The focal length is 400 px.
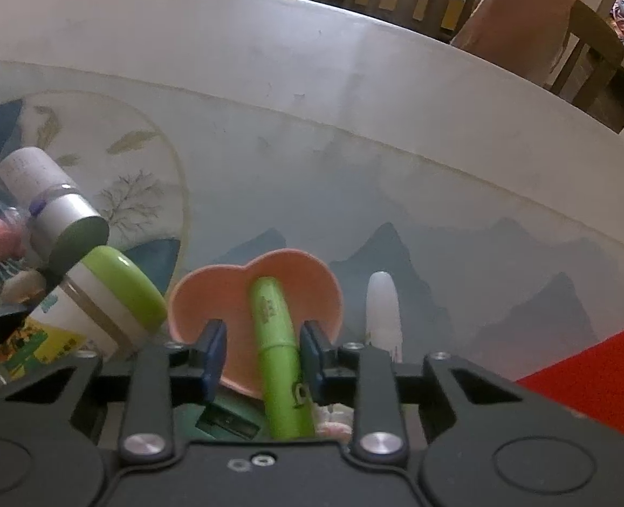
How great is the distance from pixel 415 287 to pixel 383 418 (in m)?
0.15

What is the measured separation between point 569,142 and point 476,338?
0.24 m

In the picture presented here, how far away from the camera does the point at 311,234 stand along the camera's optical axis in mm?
215

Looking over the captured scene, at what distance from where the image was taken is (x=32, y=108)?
226mm

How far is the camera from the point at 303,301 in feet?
0.57

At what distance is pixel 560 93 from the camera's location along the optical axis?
734 mm

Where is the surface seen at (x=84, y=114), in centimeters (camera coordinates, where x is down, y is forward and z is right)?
(-9.5, 23.0, -15.4)

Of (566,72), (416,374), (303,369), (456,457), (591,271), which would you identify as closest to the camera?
(456,457)

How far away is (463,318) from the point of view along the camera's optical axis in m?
0.21

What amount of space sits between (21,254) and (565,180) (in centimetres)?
38.2

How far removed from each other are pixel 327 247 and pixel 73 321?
13.1cm

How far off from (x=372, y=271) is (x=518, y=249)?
10.6 centimetres

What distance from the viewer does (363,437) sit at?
61 mm

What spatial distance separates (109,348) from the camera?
140 mm

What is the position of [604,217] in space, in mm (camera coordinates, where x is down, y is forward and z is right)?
(-27, 273, 250)

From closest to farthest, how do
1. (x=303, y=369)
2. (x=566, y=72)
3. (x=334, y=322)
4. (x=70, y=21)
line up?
(x=303, y=369) < (x=334, y=322) < (x=70, y=21) < (x=566, y=72)

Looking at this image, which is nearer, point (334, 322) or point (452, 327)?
point (334, 322)

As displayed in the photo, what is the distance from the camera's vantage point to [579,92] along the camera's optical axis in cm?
69.1

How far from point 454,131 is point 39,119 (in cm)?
30.4

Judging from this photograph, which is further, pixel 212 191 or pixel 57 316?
pixel 212 191

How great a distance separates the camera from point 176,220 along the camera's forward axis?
0.670 feet

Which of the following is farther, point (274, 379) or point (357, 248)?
point (357, 248)

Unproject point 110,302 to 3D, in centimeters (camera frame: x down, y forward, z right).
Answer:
(2.0, 13.8, -7.6)
